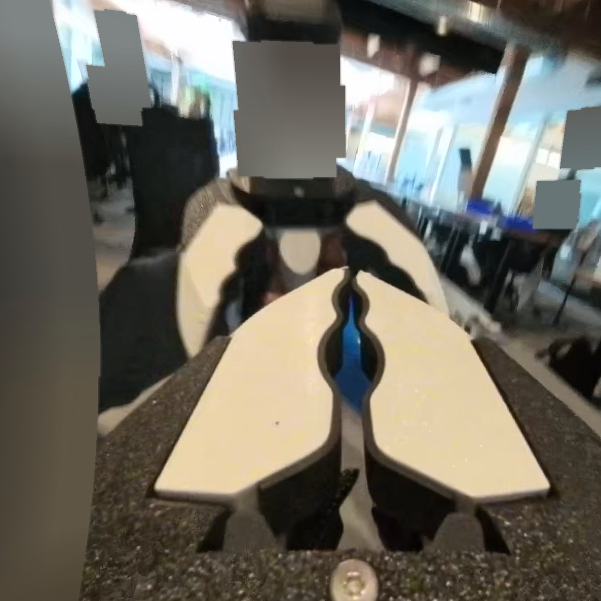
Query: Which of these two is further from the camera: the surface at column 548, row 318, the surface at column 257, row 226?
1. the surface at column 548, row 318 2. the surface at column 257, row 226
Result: 1.
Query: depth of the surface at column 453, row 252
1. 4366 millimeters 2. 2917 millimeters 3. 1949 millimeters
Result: 1.
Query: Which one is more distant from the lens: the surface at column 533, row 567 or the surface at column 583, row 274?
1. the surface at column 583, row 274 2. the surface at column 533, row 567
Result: 1.
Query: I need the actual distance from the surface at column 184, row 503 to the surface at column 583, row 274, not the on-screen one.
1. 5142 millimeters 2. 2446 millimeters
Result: 2.
